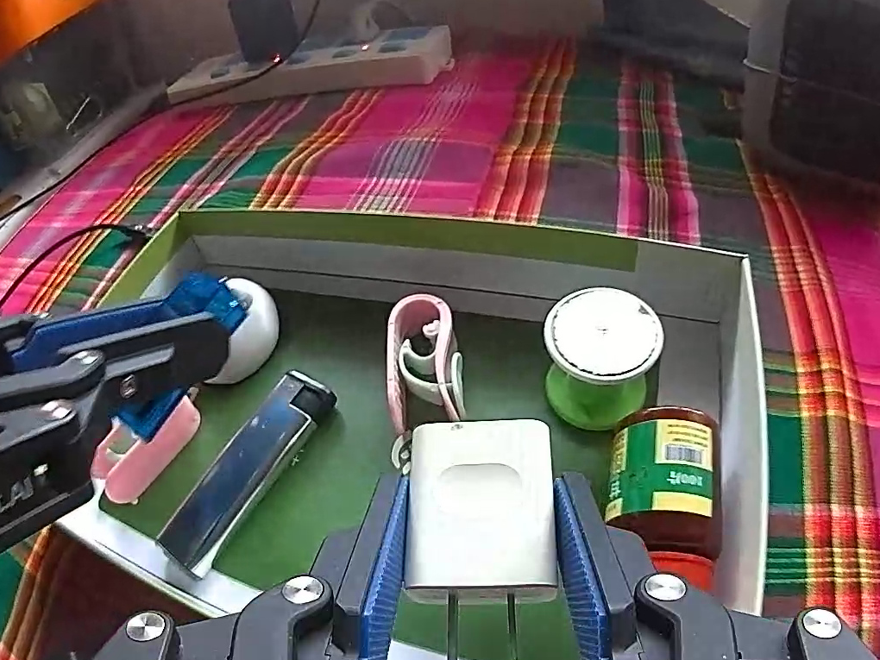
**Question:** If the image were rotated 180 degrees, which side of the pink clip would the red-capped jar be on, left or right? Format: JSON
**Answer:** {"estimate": "left"}

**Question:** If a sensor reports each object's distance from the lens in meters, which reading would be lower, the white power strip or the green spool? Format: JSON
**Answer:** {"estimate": "the green spool"}

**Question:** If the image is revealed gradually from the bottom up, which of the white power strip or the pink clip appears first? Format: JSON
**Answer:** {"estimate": "the pink clip"}

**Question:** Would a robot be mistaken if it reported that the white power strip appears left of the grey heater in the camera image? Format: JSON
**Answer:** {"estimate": "no"}

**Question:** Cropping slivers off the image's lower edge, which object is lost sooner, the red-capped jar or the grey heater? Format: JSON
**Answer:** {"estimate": "the red-capped jar"}

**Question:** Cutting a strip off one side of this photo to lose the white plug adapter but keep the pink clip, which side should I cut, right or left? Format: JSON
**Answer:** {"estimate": "right"}

